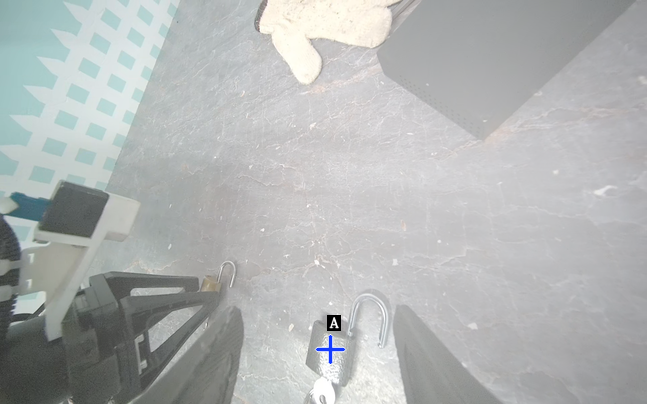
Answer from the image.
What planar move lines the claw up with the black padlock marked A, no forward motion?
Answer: right: 1.0 centimeters / down: 7.5 centimeters
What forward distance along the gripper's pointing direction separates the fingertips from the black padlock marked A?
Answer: 3.4 centimeters
